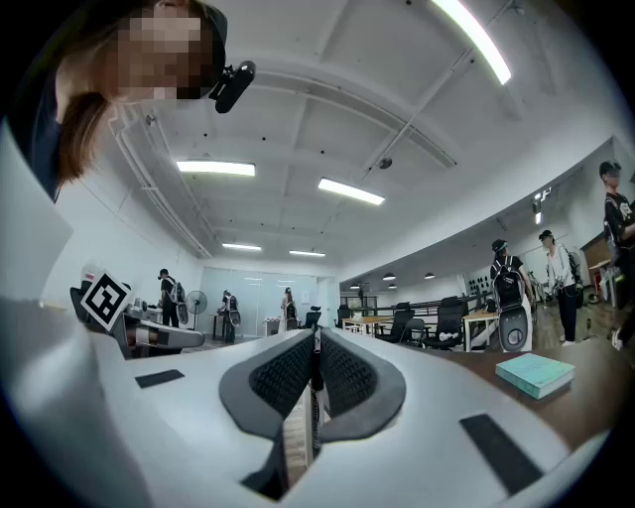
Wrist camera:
Input: Compute the depth of pixel (272,327) in camera coordinates. Report lengths in feet. No need to be exact. Leave out the unit.
Output: 14
Input: Distance of pixel (376,150) from the lens? Report lengths in feet. No need to be exact. Leave out the unit.
Output: 8
Input: How far does pixel (439,154) lie from the point of view of this shot? Report lengths in feet. No need to be exact. Leave out the unit.
Output: 7
Input: Depth reading at pixel (256,121)? Report lengths in feet. No need to be exact. Leave out the unit.
Output: 6
Input: Work out how much farther pixel (236,287) lies from the camera than pixel (231,205) does. Report lengths in feet. No need to be exact. Leave out the unit.
Output: 4
Input: Depth to pixel (272,204), please. Report lengths in feet. No need to be exact. Leave out the unit.
Output: 13
